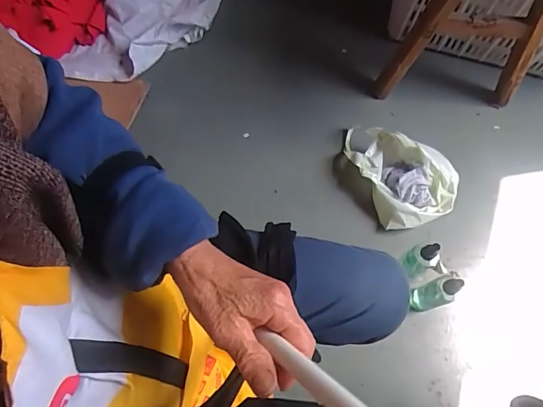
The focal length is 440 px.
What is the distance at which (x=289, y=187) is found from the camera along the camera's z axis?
110.5 centimetres

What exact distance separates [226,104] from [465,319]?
0.783 meters

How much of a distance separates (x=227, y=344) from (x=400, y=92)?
98.3 cm

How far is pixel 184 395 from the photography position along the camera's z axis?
42.9 cm

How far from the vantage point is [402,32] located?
1166mm

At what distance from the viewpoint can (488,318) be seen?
924mm

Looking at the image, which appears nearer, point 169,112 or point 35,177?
point 35,177

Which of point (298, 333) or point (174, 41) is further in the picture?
point (174, 41)

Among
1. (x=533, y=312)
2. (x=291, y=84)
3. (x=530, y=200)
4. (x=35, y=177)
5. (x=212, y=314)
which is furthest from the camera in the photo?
(x=291, y=84)

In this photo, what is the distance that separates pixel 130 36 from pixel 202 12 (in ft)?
0.650

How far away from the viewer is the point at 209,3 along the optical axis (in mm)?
1149

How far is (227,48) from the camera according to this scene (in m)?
1.192

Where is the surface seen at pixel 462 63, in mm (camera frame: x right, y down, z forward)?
(516, -378, 1177)

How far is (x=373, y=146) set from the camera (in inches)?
39.75

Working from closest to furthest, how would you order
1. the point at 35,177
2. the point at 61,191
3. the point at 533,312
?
1. the point at 35,177
2. the point at 61,191
3. the point at 533,312

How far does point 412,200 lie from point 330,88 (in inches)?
15.58

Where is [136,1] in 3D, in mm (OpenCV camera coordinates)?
(-352, -526, 1131)

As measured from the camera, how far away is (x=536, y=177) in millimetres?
1049

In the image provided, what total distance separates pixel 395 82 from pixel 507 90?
27.1 centimetres

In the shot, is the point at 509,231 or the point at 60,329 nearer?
the point at 60,329

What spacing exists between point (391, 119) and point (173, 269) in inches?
36.17

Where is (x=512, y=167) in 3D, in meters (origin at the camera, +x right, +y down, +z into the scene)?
(0.585, -0.088, 1.058)

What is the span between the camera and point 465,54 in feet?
3.803
